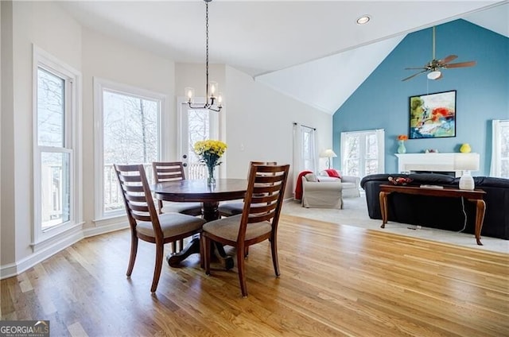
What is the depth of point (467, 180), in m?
2.924
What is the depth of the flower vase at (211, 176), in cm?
241.0
